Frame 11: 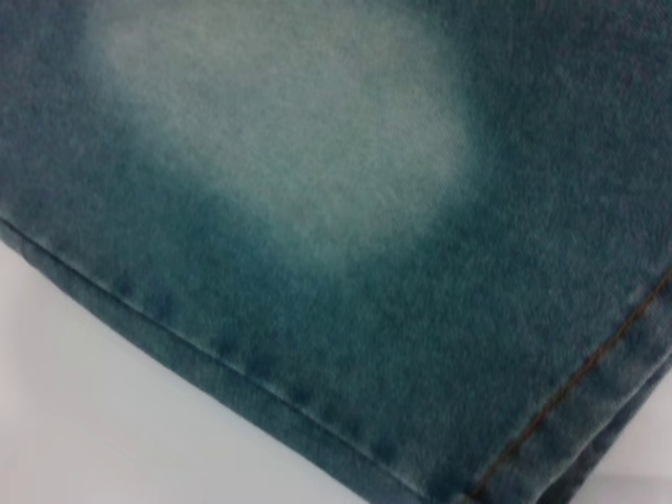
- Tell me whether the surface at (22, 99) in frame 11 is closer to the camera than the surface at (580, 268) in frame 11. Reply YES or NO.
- NO.
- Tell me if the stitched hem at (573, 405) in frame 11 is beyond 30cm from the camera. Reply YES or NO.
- NO.
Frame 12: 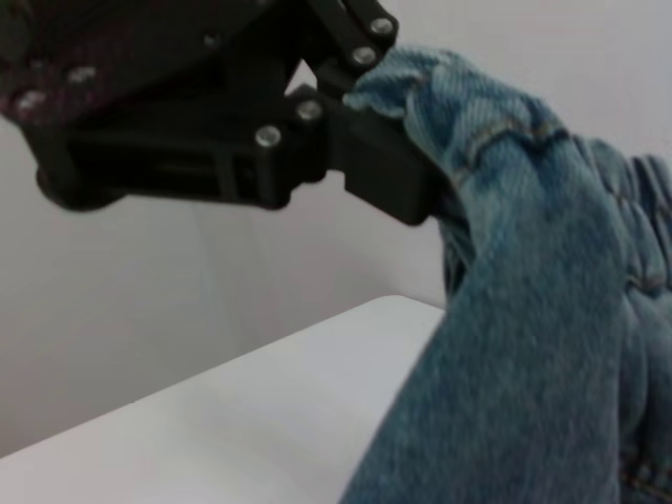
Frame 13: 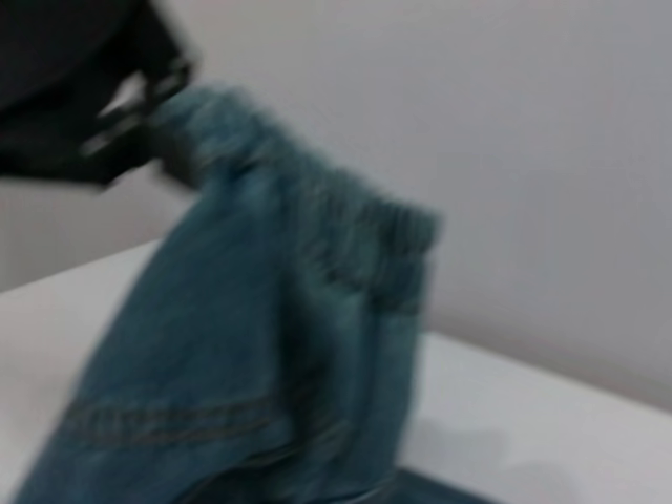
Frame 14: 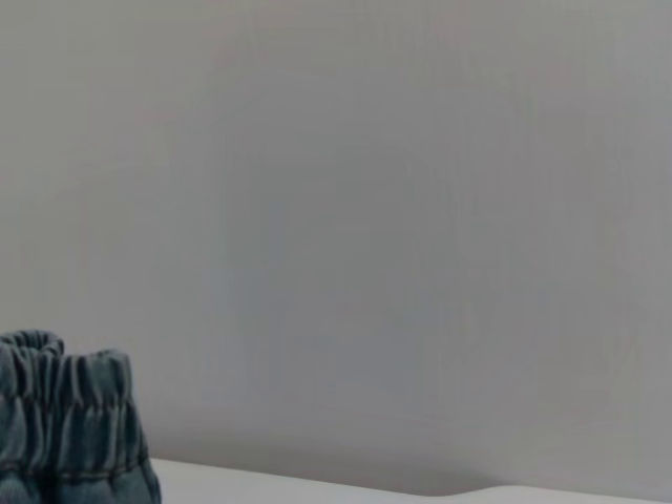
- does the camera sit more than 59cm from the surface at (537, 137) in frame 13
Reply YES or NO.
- NO.
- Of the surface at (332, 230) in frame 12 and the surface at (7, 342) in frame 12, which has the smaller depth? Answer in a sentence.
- The closer one is the surface at (332, 230) in frame 12.
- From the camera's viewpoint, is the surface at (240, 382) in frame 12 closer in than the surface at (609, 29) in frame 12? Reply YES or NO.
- NO.
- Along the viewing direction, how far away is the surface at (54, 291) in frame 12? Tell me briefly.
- Around 115.9cm.
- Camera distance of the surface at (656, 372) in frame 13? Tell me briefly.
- About 40.6cm from the camera.
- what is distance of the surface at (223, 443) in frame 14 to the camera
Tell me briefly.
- Roughly 51.0cm from the viewpoint.
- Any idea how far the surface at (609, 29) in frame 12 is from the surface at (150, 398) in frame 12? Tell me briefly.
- ~50.5cm
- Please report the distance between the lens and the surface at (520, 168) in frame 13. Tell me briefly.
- 42.4cm or so.
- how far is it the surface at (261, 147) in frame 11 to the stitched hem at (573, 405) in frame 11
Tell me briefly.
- About 14.0cm.
